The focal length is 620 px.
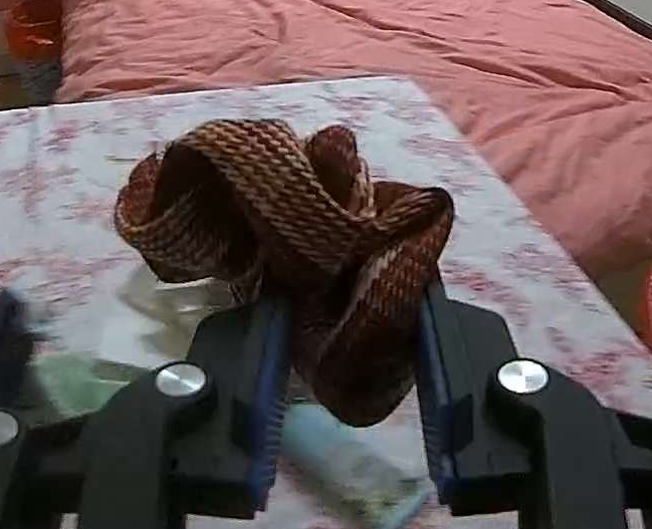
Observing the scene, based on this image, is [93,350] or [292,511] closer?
[292,511]

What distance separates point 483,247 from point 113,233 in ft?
0.825

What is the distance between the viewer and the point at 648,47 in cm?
139.1

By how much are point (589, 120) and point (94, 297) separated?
0.975m

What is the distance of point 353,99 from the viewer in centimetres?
55.3

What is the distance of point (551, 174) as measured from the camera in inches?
36.14

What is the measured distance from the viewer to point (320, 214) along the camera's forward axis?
4.04 inches

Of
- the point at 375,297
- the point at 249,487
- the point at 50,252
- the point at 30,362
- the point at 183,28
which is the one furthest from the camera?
the point at 183,28

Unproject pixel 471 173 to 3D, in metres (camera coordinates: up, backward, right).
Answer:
(0.071, -0.483, 0.117)

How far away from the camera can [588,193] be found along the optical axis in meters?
0.890

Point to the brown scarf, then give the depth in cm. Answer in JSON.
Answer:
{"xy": [287, 224], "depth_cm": 10.2}

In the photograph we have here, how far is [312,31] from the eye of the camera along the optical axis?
1.274 meters

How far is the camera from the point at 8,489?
0.063m

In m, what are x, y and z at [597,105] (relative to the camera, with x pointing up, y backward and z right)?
(0.298, -1.122, 0.543)

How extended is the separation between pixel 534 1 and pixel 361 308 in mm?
1706

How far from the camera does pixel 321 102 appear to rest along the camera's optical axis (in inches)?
21.27

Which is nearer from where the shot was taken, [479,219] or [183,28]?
[479,219]

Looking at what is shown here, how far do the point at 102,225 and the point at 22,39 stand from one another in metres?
1.652
